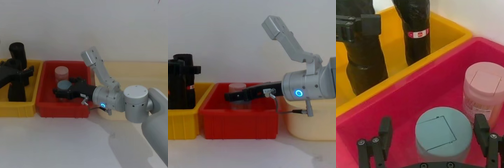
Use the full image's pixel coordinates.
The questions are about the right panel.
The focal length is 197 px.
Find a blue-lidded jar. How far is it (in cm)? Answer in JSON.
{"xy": [443, 135], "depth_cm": 16.1}
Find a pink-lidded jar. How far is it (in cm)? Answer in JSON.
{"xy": [486, 85], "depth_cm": 20.2}
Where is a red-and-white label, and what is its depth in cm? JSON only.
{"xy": [418, 34], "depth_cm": 29.1}
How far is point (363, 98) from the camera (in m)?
0.212
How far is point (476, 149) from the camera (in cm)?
23.4
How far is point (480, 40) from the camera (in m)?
0.285
